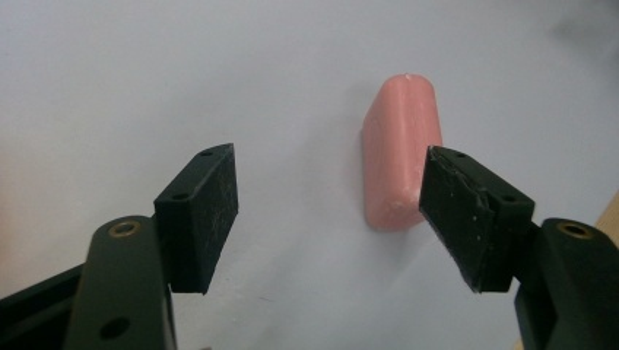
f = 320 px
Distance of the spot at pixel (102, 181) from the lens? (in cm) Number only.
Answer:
18.5
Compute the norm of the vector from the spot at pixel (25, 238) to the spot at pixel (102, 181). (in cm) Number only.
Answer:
4.6
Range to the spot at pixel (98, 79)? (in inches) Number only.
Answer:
8.3
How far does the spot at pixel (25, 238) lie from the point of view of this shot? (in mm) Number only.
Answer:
169
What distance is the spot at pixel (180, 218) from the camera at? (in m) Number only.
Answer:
0.075
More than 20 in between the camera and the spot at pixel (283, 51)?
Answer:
Nope.
